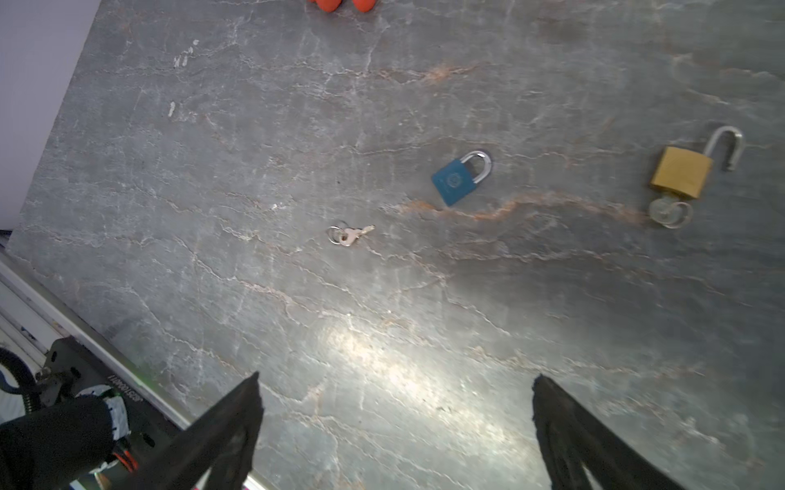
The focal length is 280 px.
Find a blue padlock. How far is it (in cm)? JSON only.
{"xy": [454, 181], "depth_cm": 19.9}
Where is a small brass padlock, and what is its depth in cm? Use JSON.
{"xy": [682, 169], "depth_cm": 16.8}
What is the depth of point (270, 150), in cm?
25.1
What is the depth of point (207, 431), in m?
0.07
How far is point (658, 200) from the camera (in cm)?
17.4
